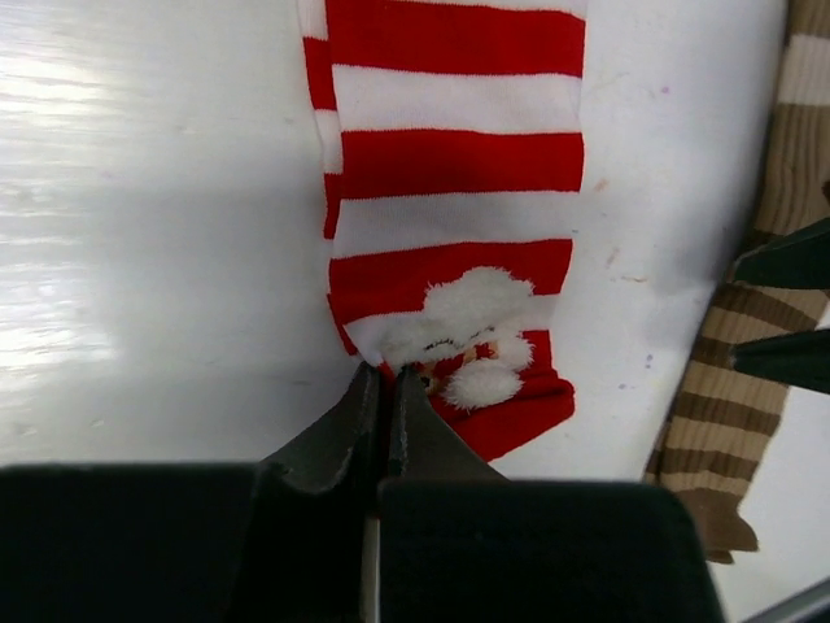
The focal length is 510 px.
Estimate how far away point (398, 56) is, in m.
0.127
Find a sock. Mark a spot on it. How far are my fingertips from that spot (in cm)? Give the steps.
Where the fingertips would meet: pixel (392, 375), depth ≈ 14.9 cm
Sock: pixel (445, 103), depth ≈ 13.3 cm
Ahead = object depth - fingertip depth = 13.3 - 14.9 = -1.6 cm
Right of the fingertips ≈ 1.4 cm
Down from the fingertips ≈ -7.3 cm
Distance = √(ahead² + right² + down²) = √((-1.6)² + 1.4² + (-7.3)²) = 7.6 cm
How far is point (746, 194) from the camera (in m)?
0.208
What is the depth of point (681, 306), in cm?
20.9
